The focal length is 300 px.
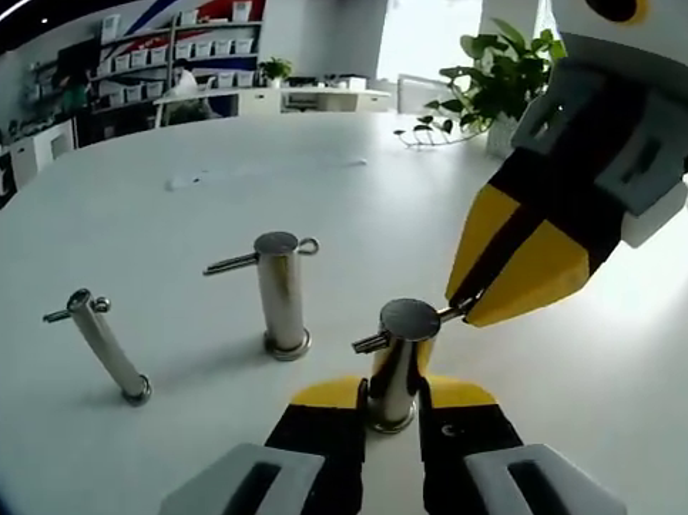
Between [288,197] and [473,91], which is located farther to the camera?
[473,91]

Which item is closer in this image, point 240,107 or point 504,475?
point 504,475

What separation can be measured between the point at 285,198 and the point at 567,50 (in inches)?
11.49

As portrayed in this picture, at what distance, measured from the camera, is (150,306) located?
17.1 cm

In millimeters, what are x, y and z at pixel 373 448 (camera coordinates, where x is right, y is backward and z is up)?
(10, -112, -83)

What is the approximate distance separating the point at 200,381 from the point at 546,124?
8.01 inches

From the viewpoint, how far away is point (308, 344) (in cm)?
15.7

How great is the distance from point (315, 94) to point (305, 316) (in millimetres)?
4010

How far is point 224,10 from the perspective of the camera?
11.237 ft

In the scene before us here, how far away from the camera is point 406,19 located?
116.48 inches

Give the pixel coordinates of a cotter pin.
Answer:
(368, 342)

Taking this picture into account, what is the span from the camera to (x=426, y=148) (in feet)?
1.983

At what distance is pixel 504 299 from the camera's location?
0.090 m

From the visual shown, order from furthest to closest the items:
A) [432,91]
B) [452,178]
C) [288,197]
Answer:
1. [432,91]
2. [452,178]
3. [288,197]

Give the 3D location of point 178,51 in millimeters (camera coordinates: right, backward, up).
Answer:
(-2730, -3363, 3105)

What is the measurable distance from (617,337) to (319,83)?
147.58 inches

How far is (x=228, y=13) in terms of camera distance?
3.492m

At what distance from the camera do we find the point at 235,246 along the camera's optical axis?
0.237 meters
